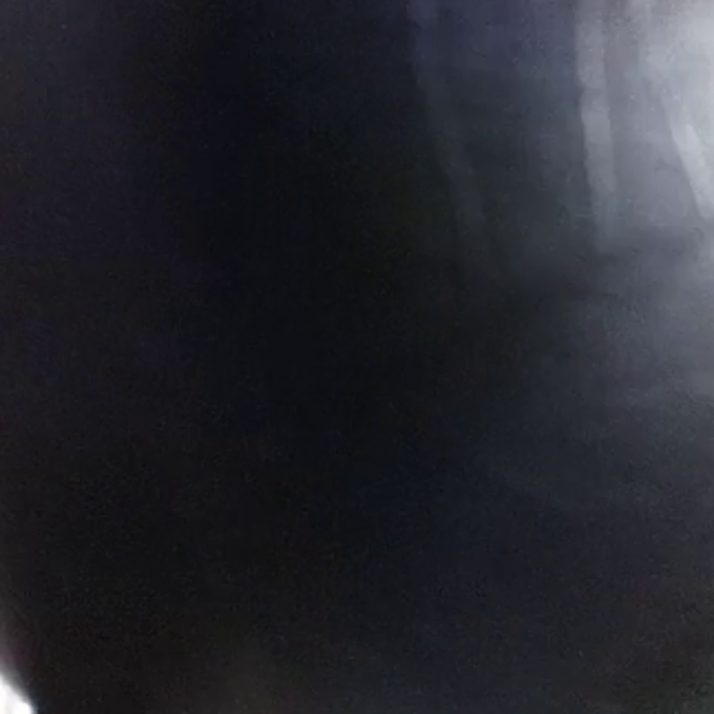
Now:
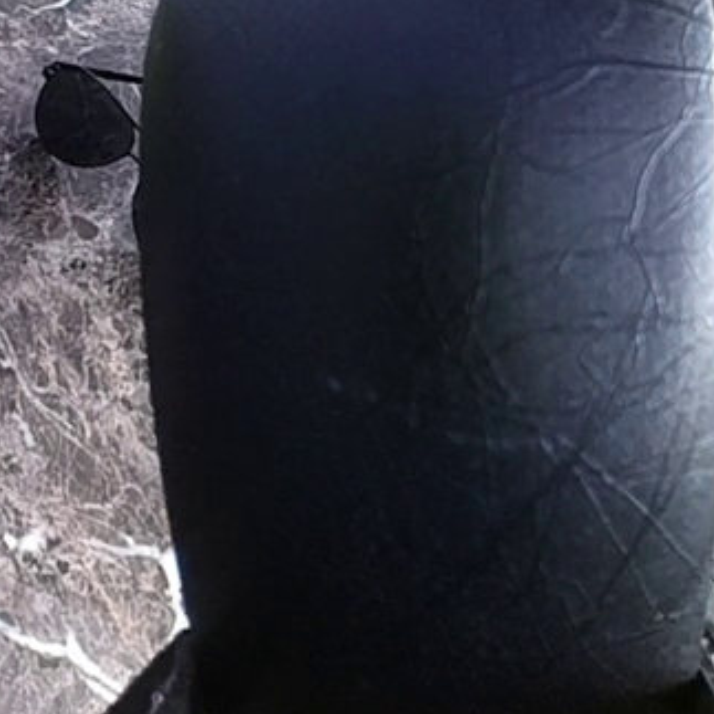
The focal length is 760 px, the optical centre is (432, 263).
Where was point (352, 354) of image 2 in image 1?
moved
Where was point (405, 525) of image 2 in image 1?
moved
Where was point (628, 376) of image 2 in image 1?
moved
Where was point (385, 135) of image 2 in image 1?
moved
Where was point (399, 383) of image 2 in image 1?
moved
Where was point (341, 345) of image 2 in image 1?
moved
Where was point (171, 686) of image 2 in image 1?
on the gripper
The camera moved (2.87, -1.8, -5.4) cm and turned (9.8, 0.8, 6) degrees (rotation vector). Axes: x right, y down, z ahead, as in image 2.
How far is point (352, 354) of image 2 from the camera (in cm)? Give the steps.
In image 1: it moved, so can't triangulate
Depth ≈ 6.6 cm
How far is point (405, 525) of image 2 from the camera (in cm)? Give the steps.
In image 1: it moved, so can't triangulate
Depth ≈ 6.7 cm
